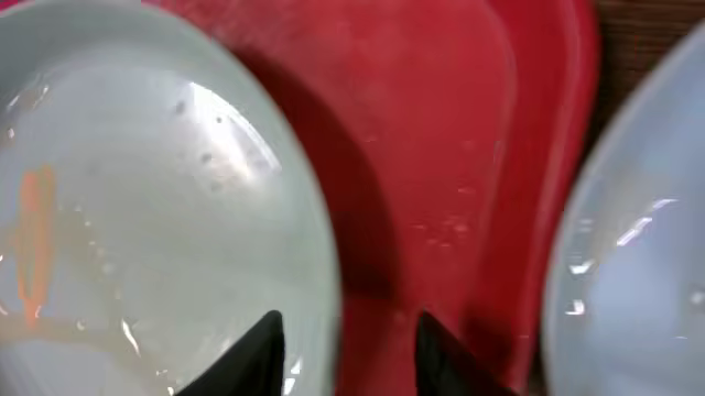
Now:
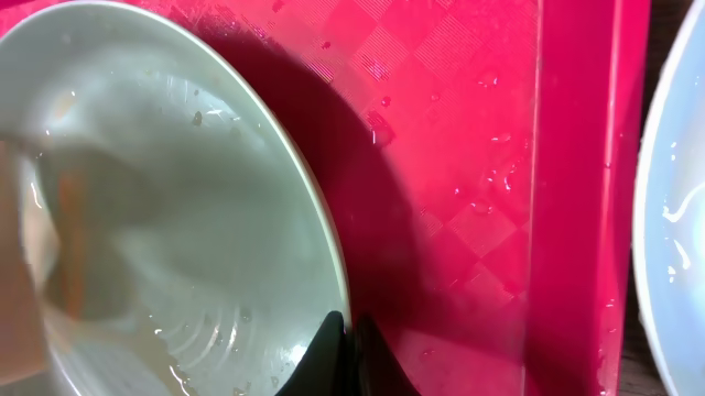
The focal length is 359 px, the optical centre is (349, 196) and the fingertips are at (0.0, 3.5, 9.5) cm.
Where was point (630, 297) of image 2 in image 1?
[537, 326]
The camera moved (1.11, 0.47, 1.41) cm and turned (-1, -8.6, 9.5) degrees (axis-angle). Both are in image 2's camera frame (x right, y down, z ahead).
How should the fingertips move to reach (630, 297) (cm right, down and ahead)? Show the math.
Match in image 1: (537, 326)
Lens distortion: small
Without the rotation = (537, 326) rotated by (1, 8.6, -9.5) degrees = (632, 291)
Disparity in y = 291 - 297 = -6 px, too small to triangulate
Estimated depth ~ 7.7 cm
Right of the camera = (x - centre x) * depth / focal length = (630 - 349) * 7.7 / 359 = 6.0 cm
Down from the camera = (y - centre y) * depth / focal length = (297 - 196) * 7.7 / 359 = 2.2 cm
From the fingertips = (right, down, depth) - fingertips = (6.0, 2.2, 7.7) - (0.0, 3.5, 9.5) = (6.0, -1.3, -1.8) cm
Would the fingertips close on that exact spot? no
